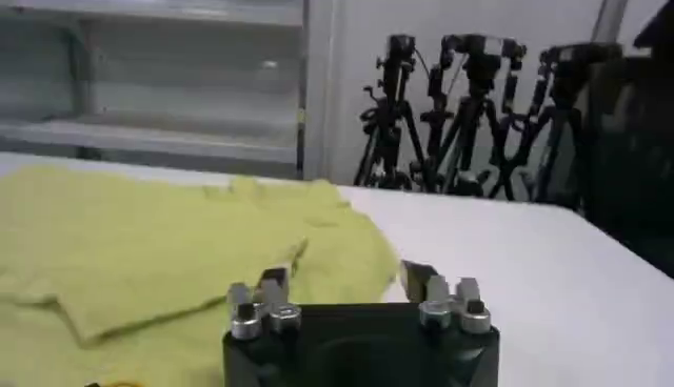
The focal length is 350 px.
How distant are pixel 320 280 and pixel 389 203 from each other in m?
0.20

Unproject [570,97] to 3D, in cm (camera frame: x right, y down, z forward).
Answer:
(69.2, -31.2, 104.4)

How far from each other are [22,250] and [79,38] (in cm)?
134.3

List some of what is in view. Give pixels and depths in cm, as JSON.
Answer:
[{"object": "yellow-green fabric", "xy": [137, 252], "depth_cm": 30.2}]

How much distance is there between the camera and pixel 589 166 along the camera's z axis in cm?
66.6

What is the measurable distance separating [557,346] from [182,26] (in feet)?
4.67

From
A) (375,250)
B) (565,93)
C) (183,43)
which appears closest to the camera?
(375,250)

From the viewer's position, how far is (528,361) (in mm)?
213

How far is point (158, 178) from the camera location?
0.49 m

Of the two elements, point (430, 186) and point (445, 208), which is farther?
point (430, 186)

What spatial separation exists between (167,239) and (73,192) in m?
0.19

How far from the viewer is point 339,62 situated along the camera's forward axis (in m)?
1.39

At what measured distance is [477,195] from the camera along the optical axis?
1180mm

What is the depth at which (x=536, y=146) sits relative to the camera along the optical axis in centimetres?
122.5

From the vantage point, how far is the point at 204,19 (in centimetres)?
89.5

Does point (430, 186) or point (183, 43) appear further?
point (183, 43)

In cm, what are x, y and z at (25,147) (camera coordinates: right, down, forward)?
(-103.0, -17.2, 112.6)

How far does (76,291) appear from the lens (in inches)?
9.63
